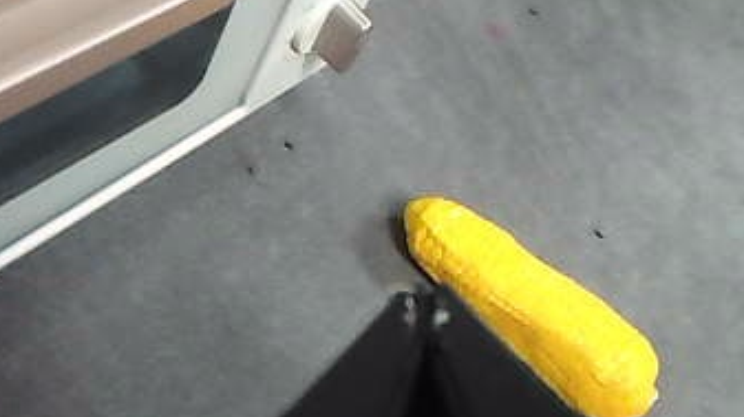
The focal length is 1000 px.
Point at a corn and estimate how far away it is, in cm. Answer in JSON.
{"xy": [528, 307], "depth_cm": 43.0}
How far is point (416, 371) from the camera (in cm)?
10.6
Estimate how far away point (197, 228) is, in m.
0.42
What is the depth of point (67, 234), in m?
0.40
